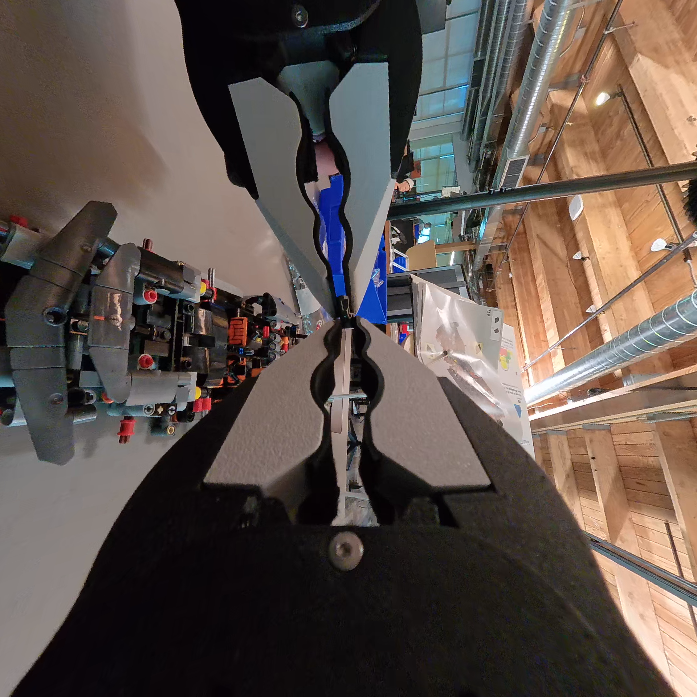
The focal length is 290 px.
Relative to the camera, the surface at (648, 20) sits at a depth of 279.5 cm.
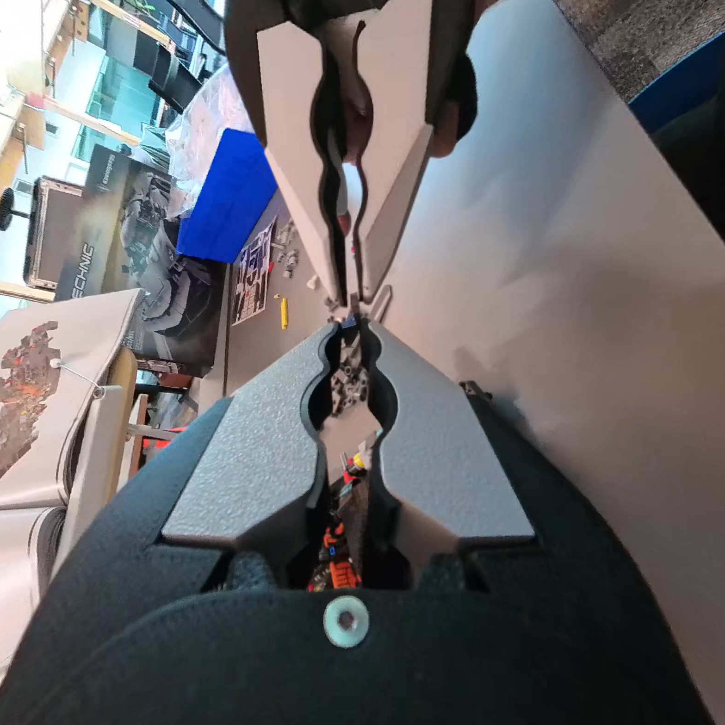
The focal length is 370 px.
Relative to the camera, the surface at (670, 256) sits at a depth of 15.7 cm.
